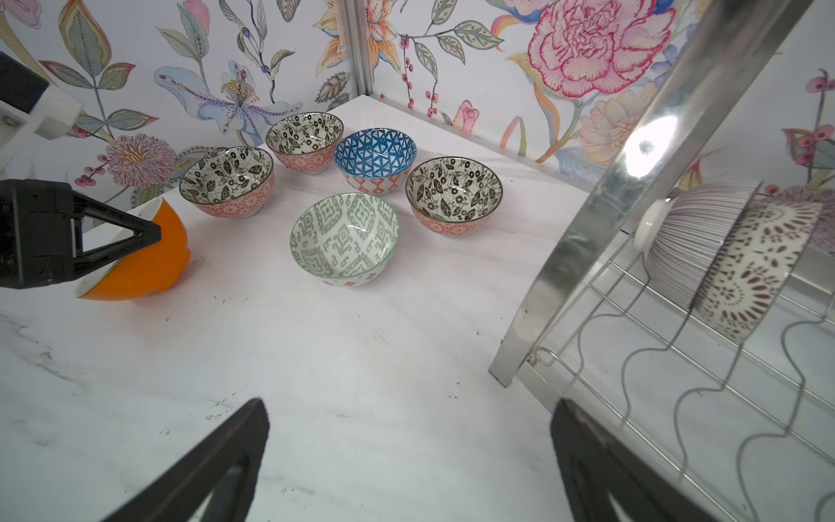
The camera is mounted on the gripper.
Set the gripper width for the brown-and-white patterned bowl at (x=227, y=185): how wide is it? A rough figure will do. 12 cm.
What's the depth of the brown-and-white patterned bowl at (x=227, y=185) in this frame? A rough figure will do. 43 cm.
